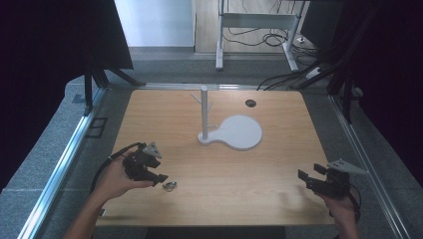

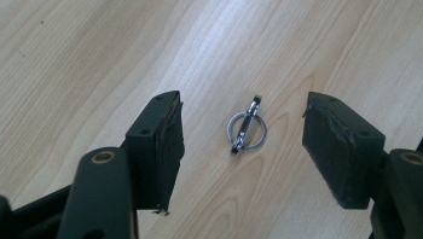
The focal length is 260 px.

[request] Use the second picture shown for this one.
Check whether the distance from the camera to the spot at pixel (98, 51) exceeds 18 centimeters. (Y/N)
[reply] Y
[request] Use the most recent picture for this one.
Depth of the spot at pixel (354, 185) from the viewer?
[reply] 7.9 centimeters
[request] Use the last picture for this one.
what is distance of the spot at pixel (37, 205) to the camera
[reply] 7.0 centimeters
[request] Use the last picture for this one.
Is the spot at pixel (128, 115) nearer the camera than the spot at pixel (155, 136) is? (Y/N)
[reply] N
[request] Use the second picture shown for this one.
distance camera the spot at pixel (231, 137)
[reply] 20.6 centimeters
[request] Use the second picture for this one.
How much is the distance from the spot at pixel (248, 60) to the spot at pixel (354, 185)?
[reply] 15.6 centimeters
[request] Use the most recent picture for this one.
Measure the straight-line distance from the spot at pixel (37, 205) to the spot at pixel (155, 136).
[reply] 3.4 centimeters
